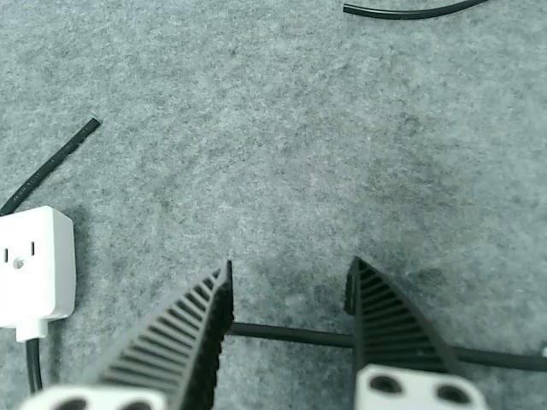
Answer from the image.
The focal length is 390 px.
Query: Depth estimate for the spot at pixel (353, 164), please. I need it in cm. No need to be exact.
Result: 19 centimetres
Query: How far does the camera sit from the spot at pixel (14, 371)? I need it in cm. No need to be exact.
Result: 17 centimetres
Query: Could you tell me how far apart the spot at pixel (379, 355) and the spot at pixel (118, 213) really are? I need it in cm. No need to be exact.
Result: 15 centimetres
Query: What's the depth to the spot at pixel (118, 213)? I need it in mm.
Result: 190 millimetres
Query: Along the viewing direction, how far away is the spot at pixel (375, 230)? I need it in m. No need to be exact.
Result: 0.17 metres
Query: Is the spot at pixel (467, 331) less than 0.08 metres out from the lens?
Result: nope
